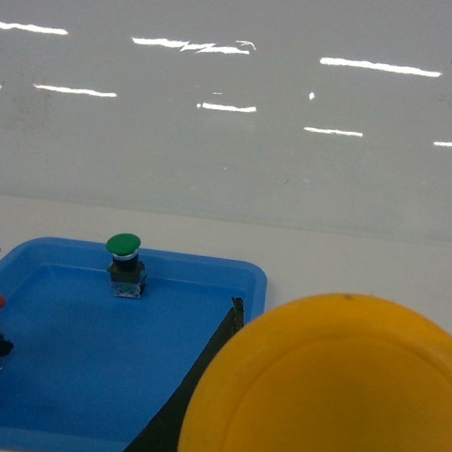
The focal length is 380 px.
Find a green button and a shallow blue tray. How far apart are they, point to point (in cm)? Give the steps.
Green button: pixel (122, 244), depth: about 43.3 cm
Shallow blue tray: pixel (98, 360), depth: about 39.0 cm
Gap across the image: about 11.9 cm
Depth gap = 43.3 - 39.0 = 4.3 cm
Total distance = sqrt(gap across the image^2 + depth gap^2) = sqrt(11.9^2 + 4.3^2) = 12.7 cm
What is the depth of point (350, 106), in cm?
60.4
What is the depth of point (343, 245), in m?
0.612
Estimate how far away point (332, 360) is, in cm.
6.9
